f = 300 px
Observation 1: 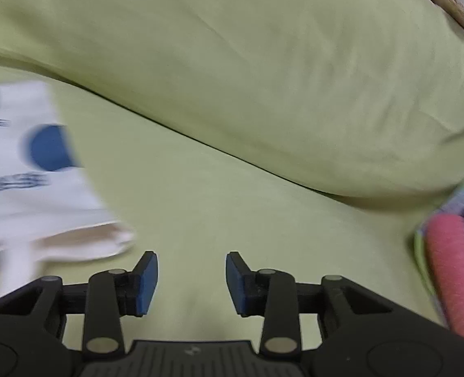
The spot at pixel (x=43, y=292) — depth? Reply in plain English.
The spot at pixel (x=43, y=292) lies at roughly 71 mm from the camera.

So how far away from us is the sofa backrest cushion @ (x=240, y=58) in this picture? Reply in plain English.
Seen from the camera, the sofa backrest cushion @ (x=240, y=58) lies at a depth of 386 mm.

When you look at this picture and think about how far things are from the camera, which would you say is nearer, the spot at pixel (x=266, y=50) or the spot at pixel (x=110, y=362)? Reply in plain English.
Between the spot at pixel (x=266, y=50) and the spot at pixel (x=110, y=362), the one closer to the camera is the spot at pixel (x=110, y=362).

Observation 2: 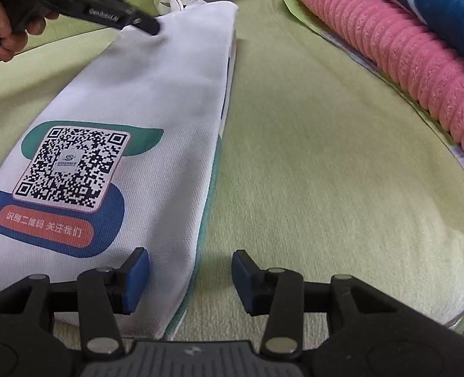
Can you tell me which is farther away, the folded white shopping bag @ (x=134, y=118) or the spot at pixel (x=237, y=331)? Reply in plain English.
Of the folded white shopping bag @ (x=134, y=118) and the spot at pixel (x=237, y=331), the more remote from the camera is the folded white shopping bag @ (x=134, y=118).

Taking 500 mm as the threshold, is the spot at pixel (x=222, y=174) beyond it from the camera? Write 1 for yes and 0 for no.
0

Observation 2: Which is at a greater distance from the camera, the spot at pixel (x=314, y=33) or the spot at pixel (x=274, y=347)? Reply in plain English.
Between the spot at pixel (x=314, y=33) and the spot at pixel (x=274, y=347), the greater distance from the camera belongs to the spot at pixel (x=314, y=33).

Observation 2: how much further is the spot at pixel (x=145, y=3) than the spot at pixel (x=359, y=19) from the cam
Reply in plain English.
The spot at pixel (x=145, y=3) is more remote from the camera than the spot at pixel (x=359, y=19) by 159 mm.

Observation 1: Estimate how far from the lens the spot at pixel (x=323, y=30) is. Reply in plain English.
The spot at pixel (x=323, y=30) is at a depth of 363 mm.

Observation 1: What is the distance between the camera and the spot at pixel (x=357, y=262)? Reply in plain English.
Along the camera's viewing axis, the spot at pixel (x=357, y=262) is 403 mm out.

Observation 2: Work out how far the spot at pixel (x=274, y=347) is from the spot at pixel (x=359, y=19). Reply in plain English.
The distance separating the spot at pixel (x=274, y=347) and the spot at pixel (x=359, y=19) is roughly 390 mm.

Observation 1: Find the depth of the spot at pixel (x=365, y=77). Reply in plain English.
The spot at pixel (x=365, y=77) lies at roughly 384 mm from the camera.

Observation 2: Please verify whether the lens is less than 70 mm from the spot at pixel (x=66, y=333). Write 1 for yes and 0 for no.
0

